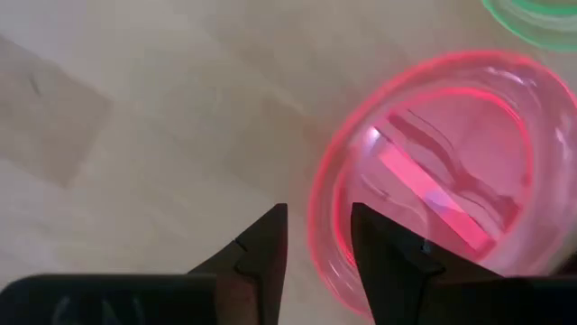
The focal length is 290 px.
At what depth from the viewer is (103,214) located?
5.25 inches

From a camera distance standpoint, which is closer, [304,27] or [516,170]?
[304,27]

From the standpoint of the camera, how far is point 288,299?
6.55 inches

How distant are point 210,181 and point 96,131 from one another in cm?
5.2

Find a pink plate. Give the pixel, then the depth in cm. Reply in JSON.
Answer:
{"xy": [433, 181], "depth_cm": 15.1}

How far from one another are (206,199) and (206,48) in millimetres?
68

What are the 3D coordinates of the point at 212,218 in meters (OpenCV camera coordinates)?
(-0.038, 0.027, 0.143)

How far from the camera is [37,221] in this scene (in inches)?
5.10

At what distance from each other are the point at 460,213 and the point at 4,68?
21.7cm

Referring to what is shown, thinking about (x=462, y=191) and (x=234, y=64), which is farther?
(x=462, y=191)

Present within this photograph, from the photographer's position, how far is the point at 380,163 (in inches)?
5.69

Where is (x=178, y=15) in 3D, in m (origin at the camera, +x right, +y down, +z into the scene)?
(-0.043, -0.058, 0.114)

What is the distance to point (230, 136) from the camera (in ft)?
0.433

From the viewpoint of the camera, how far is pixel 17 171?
0.400 feet

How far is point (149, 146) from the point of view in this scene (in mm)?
127

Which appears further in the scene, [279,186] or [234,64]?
[279,186]

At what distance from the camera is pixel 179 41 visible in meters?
0.117

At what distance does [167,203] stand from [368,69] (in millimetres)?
112
